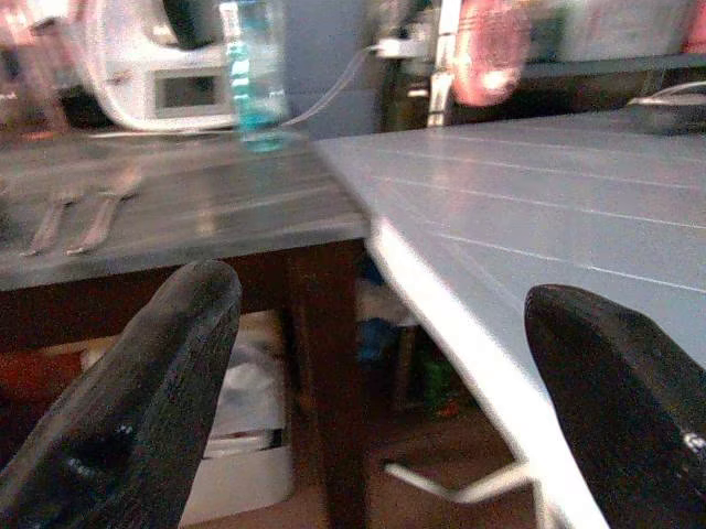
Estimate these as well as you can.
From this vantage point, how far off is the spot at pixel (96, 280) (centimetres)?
35.8 centimetres
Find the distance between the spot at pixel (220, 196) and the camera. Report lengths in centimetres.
45.9 centimetres
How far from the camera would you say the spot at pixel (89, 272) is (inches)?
13.8 inches
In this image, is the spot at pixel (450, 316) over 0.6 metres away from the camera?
nope
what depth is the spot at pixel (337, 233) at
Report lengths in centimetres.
39.1 centimetres
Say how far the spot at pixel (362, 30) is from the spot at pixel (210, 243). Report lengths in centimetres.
79.0 centimetres
